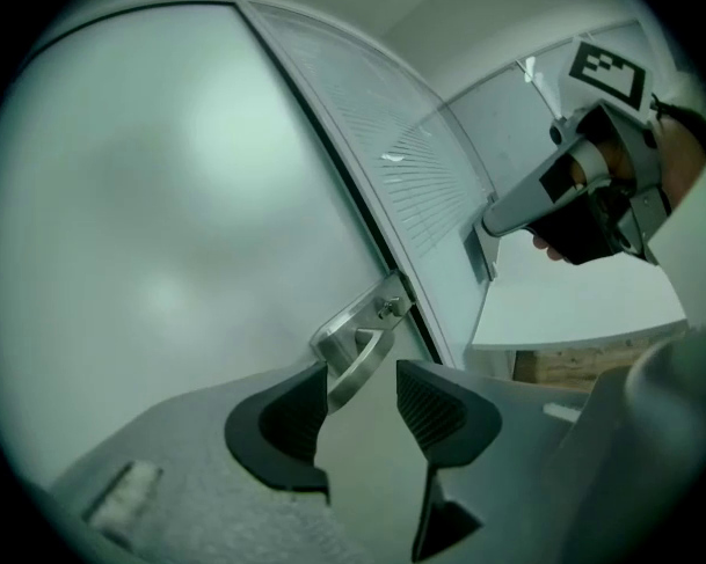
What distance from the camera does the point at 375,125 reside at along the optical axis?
36.6cm

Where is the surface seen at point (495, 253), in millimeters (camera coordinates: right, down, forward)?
(649, -130, 657)

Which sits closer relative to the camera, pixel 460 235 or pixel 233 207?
pixel 233 207

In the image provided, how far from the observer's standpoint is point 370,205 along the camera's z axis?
267 mm

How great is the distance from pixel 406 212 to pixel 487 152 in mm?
2317

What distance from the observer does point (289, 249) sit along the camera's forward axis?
20.7cm

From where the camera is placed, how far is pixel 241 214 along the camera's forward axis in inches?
6.99

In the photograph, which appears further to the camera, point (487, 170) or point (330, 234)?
point (487, 170)

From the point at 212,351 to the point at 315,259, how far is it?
0.158m

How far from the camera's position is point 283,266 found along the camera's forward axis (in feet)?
0.655

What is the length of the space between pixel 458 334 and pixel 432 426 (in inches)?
17.56

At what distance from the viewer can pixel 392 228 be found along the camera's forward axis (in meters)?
0.283

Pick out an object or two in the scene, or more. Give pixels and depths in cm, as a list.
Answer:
- handle (361, 338): 20.9 cm

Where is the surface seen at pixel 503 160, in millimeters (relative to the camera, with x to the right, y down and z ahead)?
(1756, -1422, 1384)

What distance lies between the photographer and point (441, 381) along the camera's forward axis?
57mm

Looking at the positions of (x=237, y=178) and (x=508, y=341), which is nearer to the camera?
(x=237, y=178)

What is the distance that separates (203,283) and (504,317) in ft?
2.074

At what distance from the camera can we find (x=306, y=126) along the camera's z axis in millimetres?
246
